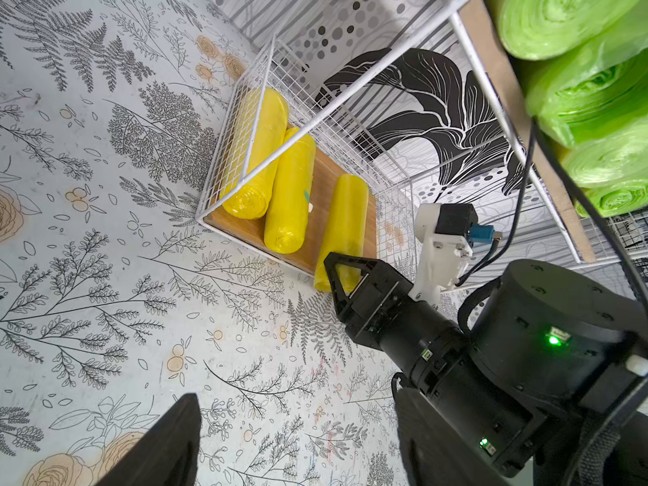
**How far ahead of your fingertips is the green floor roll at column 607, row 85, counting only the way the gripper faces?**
8.1 centimetres

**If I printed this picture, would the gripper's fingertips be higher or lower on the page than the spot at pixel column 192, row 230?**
lower

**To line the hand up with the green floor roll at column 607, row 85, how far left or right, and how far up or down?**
right 14.2 centimetres; up 9.3 centimetres

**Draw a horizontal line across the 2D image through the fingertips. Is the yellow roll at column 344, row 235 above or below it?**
above

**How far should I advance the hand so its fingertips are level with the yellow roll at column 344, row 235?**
24.0 centimetres

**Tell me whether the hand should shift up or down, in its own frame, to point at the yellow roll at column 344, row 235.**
down

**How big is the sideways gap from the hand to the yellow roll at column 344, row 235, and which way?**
right 5.9 centimetres

